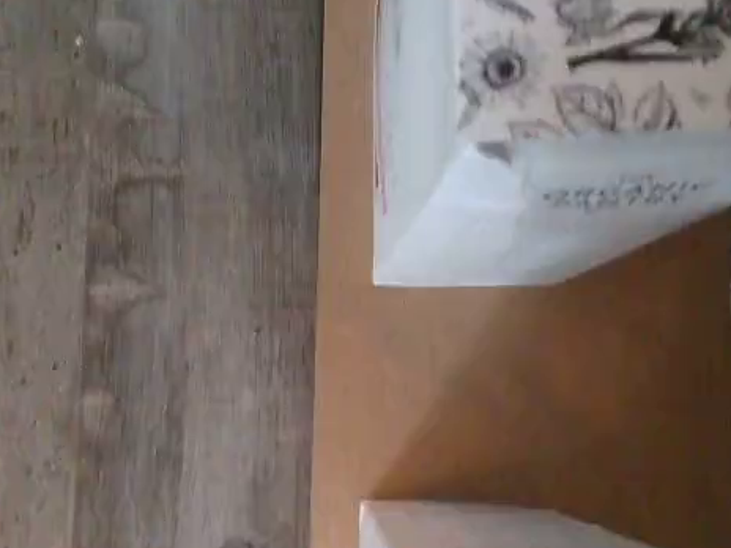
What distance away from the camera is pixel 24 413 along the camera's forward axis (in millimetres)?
382

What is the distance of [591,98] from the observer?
14.6cm

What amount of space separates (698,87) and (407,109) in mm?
78

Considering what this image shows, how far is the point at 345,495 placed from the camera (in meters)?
0.317

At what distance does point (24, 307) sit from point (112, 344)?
0.124ft

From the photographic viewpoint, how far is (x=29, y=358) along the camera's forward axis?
0.385 meters

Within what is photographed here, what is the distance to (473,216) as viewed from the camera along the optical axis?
192 millimetres

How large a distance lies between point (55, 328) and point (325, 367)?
0.129 m

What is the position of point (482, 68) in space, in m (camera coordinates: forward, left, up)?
(0.149, -0.019, 0.032)

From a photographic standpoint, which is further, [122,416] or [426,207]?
[122,416]

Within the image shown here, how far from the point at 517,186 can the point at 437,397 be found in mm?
172

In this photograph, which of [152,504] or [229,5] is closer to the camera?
[152,504]

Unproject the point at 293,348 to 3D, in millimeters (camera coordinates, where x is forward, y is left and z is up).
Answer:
(395, 30, -31)

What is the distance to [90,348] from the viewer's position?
1.272 feet

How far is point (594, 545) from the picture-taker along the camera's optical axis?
210 mm

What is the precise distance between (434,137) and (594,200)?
0.031 metres

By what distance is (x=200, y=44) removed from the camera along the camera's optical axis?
409 mm

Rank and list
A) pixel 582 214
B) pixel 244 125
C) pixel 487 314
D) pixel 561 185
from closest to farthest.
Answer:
1. pixel 561 185
2. pixel 582 214
3. pixel 487 314
4. pixel 244 125

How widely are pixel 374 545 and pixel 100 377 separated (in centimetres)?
18.6

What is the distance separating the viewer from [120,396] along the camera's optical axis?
38.6 centimetres

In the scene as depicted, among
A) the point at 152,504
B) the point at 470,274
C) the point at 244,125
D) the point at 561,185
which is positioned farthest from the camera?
the point at 244,125

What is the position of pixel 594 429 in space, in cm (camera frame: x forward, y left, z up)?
(32.6, -7.9, -5.3)
